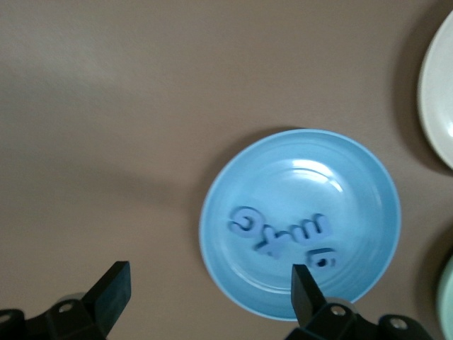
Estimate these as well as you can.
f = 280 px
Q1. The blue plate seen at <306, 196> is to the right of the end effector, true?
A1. yep

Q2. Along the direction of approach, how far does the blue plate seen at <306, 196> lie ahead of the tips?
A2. 4.8 in

